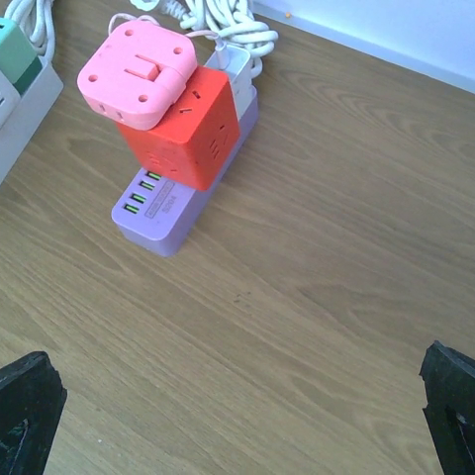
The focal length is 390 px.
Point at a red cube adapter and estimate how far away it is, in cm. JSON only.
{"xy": [186, 148], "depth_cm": 23.4}
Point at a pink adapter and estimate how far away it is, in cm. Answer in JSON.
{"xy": [144, 59], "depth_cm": 23.5}
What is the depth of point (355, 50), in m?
0.375
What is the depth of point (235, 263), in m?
0.293
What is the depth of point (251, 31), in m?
0.345
